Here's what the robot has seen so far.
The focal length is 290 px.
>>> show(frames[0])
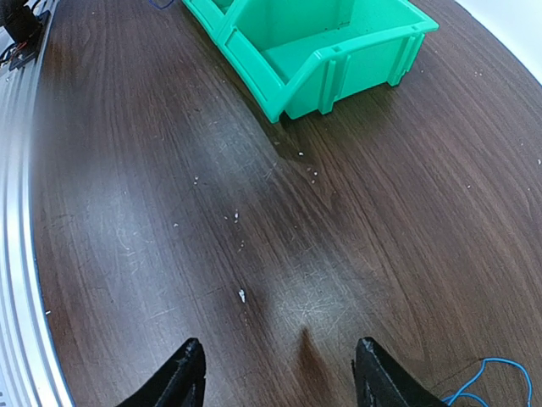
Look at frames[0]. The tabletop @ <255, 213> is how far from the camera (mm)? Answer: about 222 mm
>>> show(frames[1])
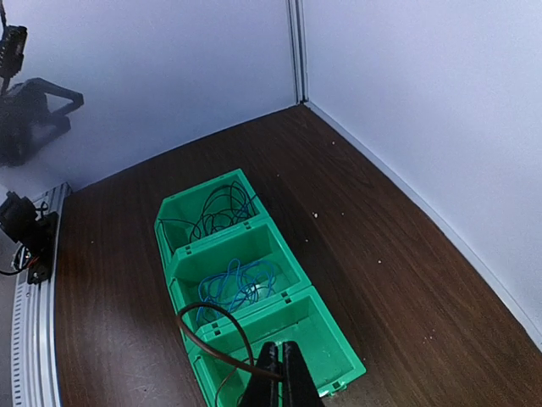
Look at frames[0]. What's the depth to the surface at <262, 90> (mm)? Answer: about 225 mm
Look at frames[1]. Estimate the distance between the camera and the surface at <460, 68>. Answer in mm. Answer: about 318 mm
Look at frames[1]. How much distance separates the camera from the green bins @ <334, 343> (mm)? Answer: about 293 mm
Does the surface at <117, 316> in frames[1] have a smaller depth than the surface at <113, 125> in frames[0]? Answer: no
